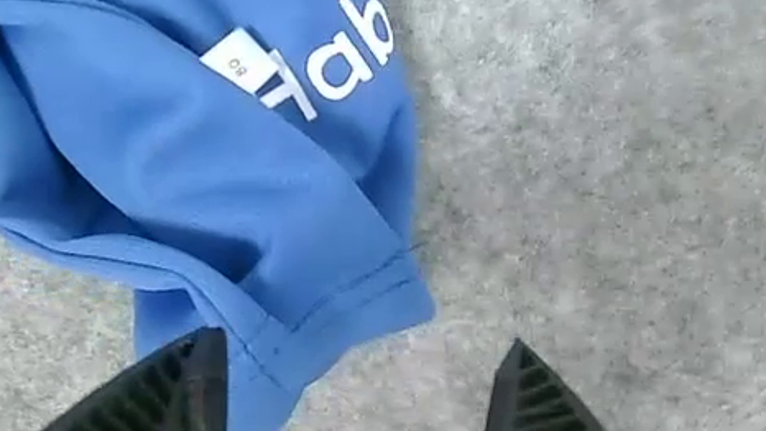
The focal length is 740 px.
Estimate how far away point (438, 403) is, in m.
0.24
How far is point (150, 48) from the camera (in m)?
0.17
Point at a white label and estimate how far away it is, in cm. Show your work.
Position in the image: (235, 58)
Endpoints: (221, 43), (263, 84)
Size in the image = sqrt((263 - 221)^2 + (84 - 43)^2) = 59 px
True size: about 1.5 cm
Depth = focal length * true size / size in the image = 740 * 1.5 / 59 = 18.8 cm
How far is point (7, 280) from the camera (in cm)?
21.6
